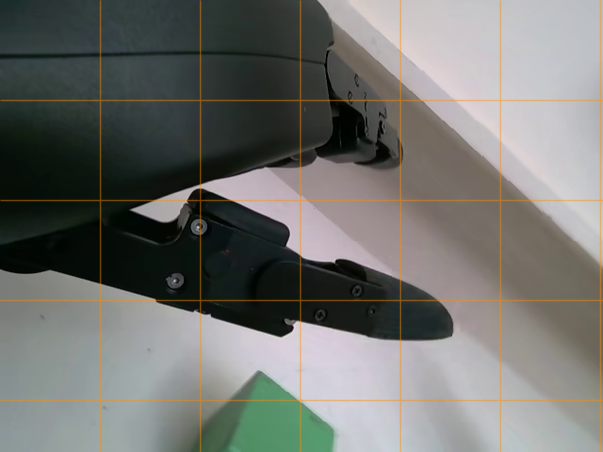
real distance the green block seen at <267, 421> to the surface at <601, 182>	50.5 centimeters
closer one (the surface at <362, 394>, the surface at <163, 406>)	The surface at <163, 406>
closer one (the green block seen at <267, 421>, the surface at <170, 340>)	The green block seen at <267, 421>
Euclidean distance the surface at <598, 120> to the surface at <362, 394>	44.0 centimeters
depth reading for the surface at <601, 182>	44.9 centimeters
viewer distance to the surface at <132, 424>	15.9 centimeters
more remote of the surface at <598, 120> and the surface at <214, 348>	The surface at <598, 120>
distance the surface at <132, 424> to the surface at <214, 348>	5.8 centimeters
